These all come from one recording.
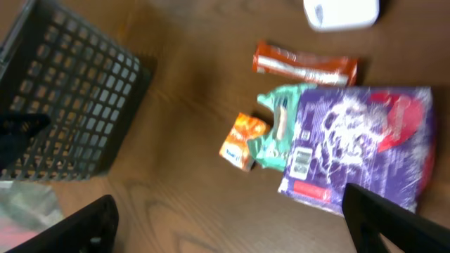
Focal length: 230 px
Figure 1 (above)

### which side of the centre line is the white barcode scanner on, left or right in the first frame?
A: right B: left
A

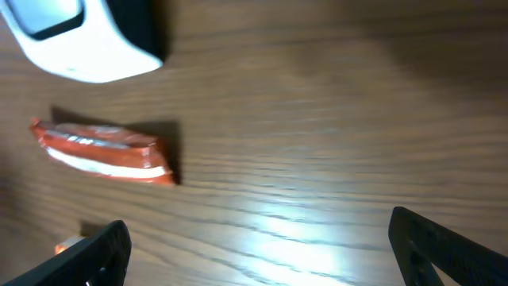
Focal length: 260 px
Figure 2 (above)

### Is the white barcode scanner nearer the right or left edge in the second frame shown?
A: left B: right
A

